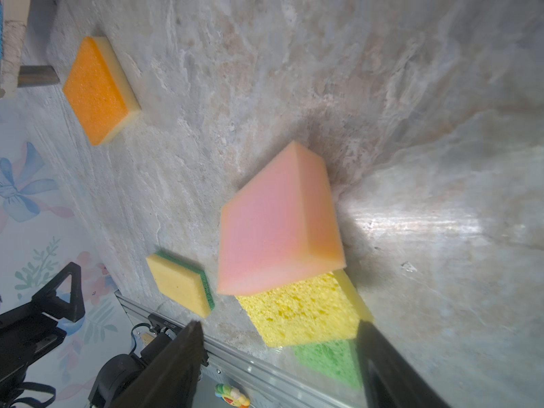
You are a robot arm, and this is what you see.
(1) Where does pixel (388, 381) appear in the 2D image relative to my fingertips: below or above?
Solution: below
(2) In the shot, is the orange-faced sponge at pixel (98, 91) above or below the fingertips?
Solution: above
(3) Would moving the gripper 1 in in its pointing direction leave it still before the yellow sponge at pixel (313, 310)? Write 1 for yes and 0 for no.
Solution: 1
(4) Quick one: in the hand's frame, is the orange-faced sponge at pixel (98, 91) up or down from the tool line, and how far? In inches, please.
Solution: up 3.1 in
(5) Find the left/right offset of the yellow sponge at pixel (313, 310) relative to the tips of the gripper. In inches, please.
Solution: right 1.1 in
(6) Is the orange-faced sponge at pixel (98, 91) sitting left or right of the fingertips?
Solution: left
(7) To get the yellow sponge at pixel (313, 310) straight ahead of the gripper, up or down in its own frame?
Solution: down
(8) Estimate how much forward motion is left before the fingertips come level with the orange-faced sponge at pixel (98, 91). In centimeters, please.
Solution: 20.5 cm
